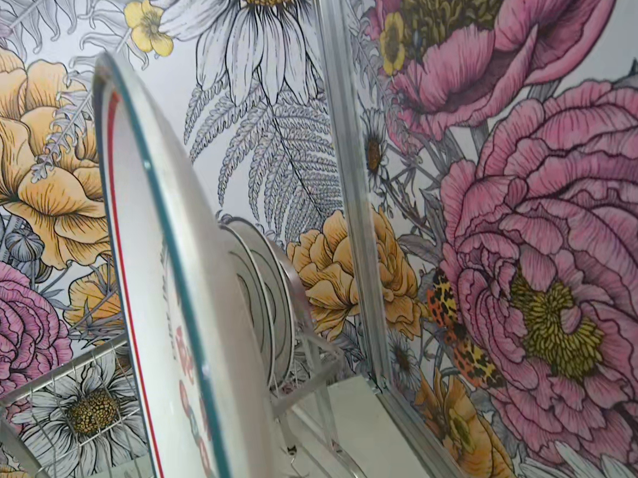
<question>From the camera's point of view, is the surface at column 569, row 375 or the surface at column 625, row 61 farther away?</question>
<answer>The surface at column 569, row 375</answer>
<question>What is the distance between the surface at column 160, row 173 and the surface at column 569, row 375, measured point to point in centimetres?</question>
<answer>Approximately 40.9 cm</answer>
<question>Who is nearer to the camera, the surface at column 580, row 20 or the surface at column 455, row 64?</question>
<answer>The surface at column 580, row 20</answer>
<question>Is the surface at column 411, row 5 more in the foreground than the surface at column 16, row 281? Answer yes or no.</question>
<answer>Yes</answer>
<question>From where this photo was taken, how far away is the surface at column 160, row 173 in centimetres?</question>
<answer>Approximately 6.9 cm</answer>
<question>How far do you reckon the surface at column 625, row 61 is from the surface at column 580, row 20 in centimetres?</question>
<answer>Approximately 4.0 cm</answer>
